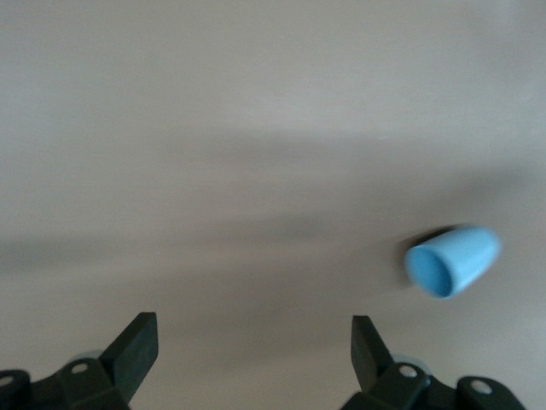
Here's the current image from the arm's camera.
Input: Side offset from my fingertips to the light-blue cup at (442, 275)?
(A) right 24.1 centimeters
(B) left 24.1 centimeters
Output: (A)
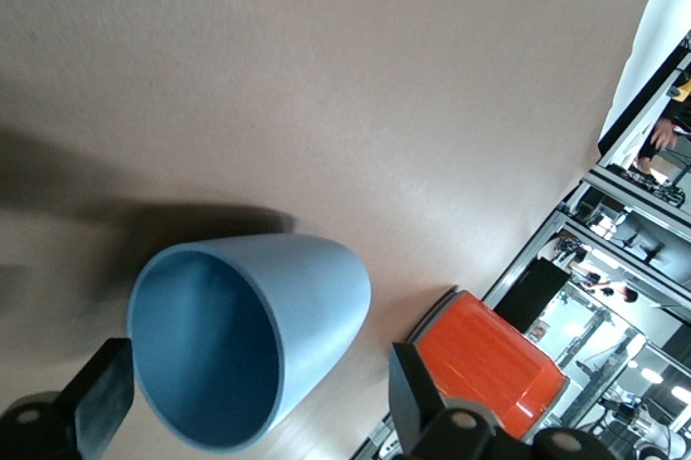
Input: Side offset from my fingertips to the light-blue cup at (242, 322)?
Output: Left 1.4 centimeters
